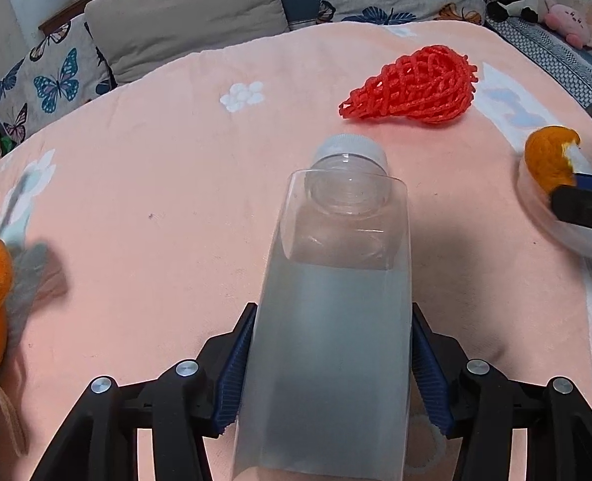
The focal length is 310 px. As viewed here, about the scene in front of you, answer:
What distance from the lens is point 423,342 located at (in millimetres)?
87

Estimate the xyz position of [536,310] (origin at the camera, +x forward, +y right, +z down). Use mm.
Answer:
(120, 123, 38)

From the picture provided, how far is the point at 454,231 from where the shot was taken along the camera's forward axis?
15.0cm

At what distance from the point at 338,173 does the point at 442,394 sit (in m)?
0.086

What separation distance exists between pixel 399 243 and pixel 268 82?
0.677 ft

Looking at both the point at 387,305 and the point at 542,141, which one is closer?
the point at 387,305

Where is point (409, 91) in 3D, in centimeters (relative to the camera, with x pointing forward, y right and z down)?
(15.8, 6.6, -8.9)

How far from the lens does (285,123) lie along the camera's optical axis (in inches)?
8.26

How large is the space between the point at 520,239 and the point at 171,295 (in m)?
0.197

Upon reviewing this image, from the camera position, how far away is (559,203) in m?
0.109

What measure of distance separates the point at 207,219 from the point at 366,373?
12.7cm

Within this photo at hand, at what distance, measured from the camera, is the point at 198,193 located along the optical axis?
185 mm

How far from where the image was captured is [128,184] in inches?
7.89

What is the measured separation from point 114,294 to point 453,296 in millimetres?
185

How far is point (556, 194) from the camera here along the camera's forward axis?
110 mm

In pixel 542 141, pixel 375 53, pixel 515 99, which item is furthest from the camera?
pixel 375 53

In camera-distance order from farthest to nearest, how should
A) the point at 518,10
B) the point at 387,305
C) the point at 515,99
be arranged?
1. the point at 518,10
2. the point at 515,99
3. the point at 387,305

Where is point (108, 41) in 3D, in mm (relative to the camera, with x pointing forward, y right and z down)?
(682, -616, -611)

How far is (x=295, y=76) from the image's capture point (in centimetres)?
24.4

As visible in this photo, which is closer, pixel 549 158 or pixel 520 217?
pixel 549 158

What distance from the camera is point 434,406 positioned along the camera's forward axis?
2.80 inches

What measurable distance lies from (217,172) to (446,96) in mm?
153
